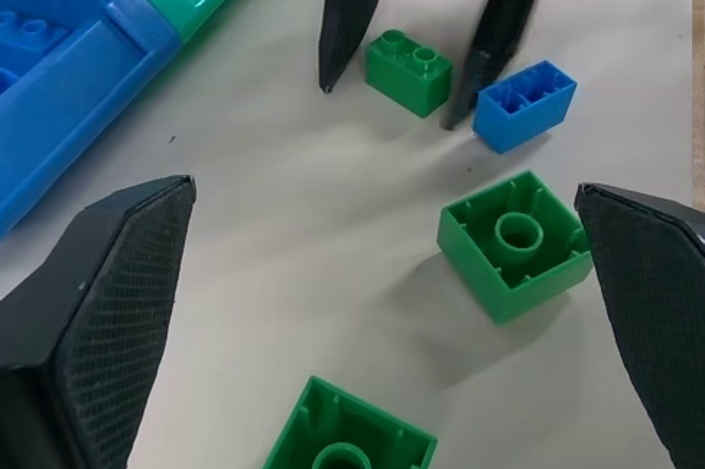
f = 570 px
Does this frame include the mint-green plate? No
